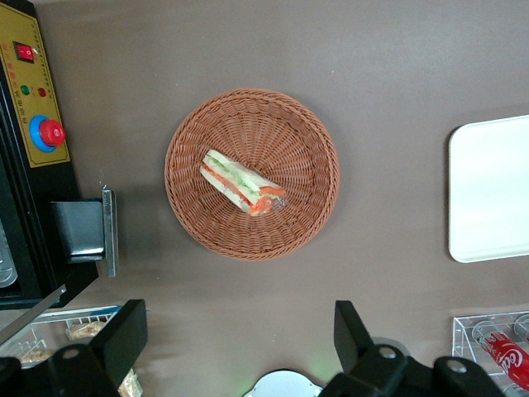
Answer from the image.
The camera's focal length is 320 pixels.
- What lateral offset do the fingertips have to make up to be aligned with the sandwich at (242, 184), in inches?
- 0.9 in left
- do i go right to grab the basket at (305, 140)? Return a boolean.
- True
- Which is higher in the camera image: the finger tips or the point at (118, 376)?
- The finger tips
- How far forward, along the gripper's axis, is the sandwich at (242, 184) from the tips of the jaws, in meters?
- 0.334 m
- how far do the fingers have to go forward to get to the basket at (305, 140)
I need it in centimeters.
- 40.9 cm
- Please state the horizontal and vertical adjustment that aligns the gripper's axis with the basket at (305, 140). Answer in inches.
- 3.2 in right, then 3.7 in up
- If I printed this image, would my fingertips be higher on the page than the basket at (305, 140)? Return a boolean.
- False
